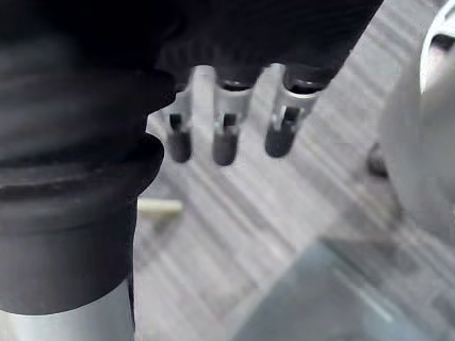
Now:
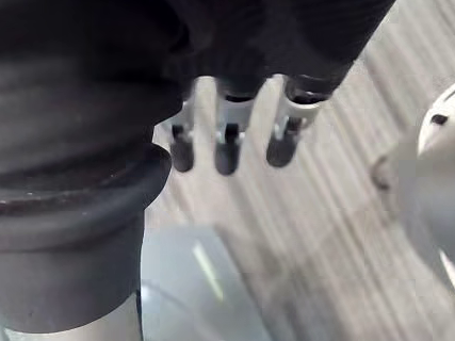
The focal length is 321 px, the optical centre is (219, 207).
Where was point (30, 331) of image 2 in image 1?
on the gripper
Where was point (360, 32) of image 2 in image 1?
on the gripper
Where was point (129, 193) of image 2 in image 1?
on the gripper
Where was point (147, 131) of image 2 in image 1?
on the gripper
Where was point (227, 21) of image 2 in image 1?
on the gripper
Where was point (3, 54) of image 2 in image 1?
on the gripper
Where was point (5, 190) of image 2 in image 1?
on the gripper
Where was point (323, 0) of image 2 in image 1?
on the gripper
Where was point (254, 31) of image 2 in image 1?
on the gripper
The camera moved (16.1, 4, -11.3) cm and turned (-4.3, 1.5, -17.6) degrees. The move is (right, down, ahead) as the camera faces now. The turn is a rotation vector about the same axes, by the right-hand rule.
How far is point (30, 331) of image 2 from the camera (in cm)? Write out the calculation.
In image 1: it moves with the camera, so can't triangulate
Estimated depth ≈ 7.1 cm
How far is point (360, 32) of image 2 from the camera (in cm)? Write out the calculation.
In image 1: it moves with the camera, so can't triangulate
Estimated depth ≈ 7.8 cm
